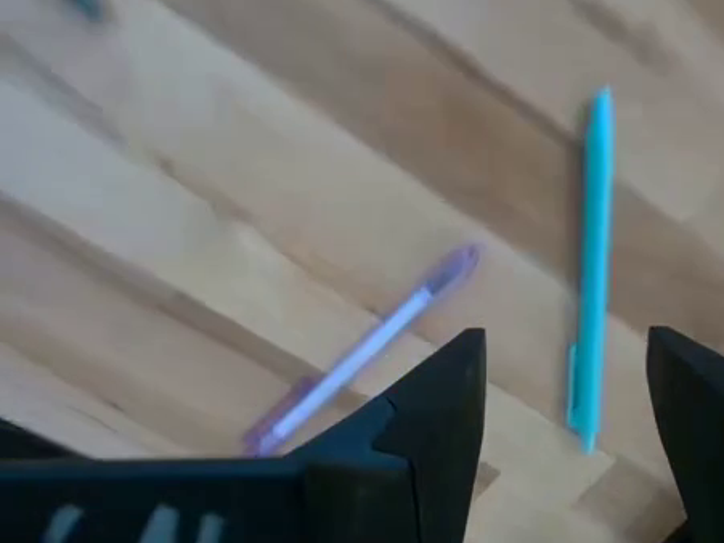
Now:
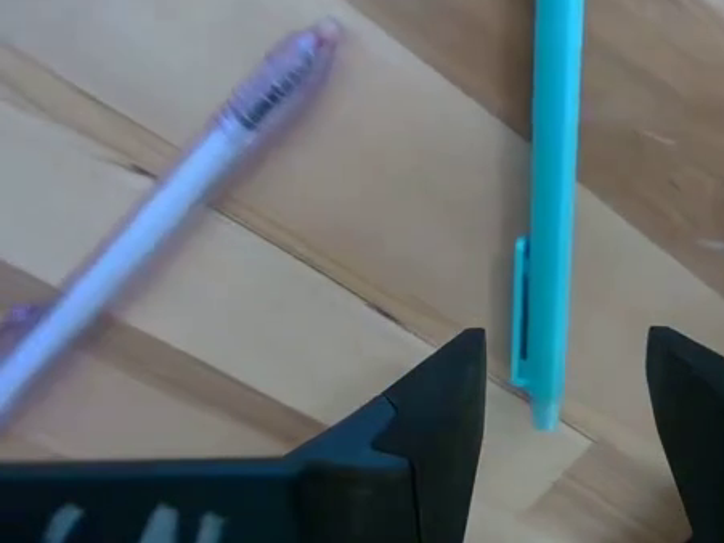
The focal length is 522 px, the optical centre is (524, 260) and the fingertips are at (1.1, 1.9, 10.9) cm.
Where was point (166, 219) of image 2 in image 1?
[387, 336]
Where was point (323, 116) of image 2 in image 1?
[471, 287]
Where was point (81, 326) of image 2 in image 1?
[335, 392]
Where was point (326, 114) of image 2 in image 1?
[472, 286]
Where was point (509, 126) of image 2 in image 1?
[569, 287]
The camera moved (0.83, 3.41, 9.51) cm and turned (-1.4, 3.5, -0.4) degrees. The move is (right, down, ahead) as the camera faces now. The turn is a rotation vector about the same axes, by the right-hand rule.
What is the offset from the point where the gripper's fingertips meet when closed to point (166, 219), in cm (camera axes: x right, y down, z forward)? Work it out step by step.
In image 1: (387, 336)
Lens distortion: small
With the camera's turn undone = (387, 336) rotated by (1.4, -3.5, 0.4) degrees = (352, 323)
Parallax in x = 352 - 166 = 186 px
Pixels from centre = 352 - 524 = -172 px
Depth = (focal length × move right - pixels from centre × move ahead) / parallax = (522 × 0.83 - (-172) × 9.51) / 186 = (433.26 - (-1635.72)) / 186 = 2068.98 / 186 = 11.1 cm
Right of the camera = (x - centre x) × depth / focal length = (166 - 524) × 11.1 / 522 = -7.6 cm
Down from the camera = (y - centre y) × depth / focal length = (219 - 260) × 11.1 / 522 = -0.9 cm
Offset = (right, down, depth) - fingertips = (-7.6, -0.9, 11.1) - (1.1, 1.9, 10.9) = (-8.7, -2.8, 0.2) cm
Between the fingers? no
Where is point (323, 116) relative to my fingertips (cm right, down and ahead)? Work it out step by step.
In image 1: (471, 287)
Lens distortion: small
With the camera's turn undone = (471, 287) rotated by (1.4, -3.5, 0.4) degrees = (438, 274)
Parallax in y = 274 - 116 = 158 px
Pixels from centre = 274 - 260 = 14 px
Depth = (focal length × move down - pixels from centre × move ahead) / parallax = (522 × 3.41 - 14 × 9.51) / 158 = (1780.02 - 133.14) / 158 = 1646.88 / 158 = 10.4 cm
Right of the camera = (x - centre x) × depth / focal length = (323 - 524) × 10.4 / 522 = -4.0 cm
Down from the camera = (y - centre y) × depth / focal length = (116 - 260) × 10.4 / 522 = -2.9 cm
Offset = (right, down, depth) - fingertips = (-4.0, -2.9, 10.4) - (1.1, 1.9, 10.9) = (-5.1, -4.8, -0.5) cm
Between the fingers? no
